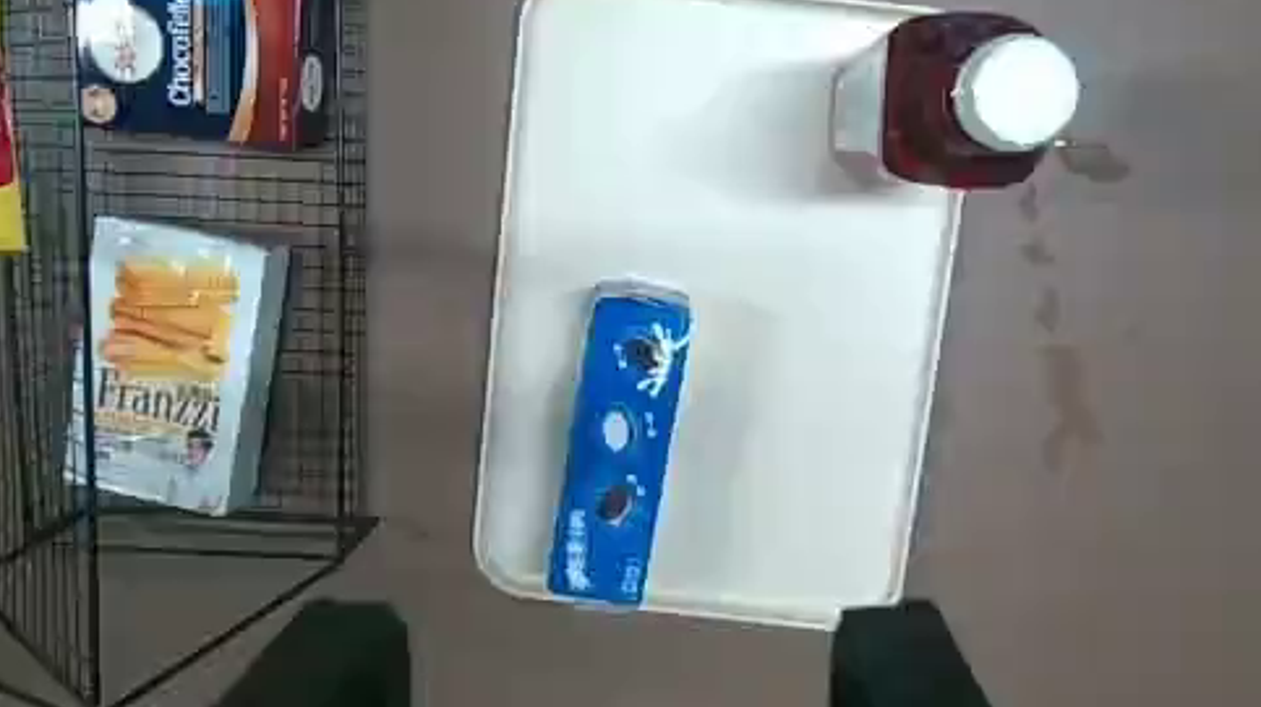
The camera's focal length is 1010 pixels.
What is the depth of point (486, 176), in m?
0.60
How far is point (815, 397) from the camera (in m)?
0.62
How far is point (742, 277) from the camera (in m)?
0.61
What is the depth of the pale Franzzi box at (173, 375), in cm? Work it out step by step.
Real span ~ 15.7 cm
Opposite edges: (156, 501), (193, 229)
Span in the image = sqrt((193 - 156)**2 + (501 - 229)**2) = 275 px
Depth = focal length * real span / span in the image = 1010 * 15.7 / 275 = 57.7 cm
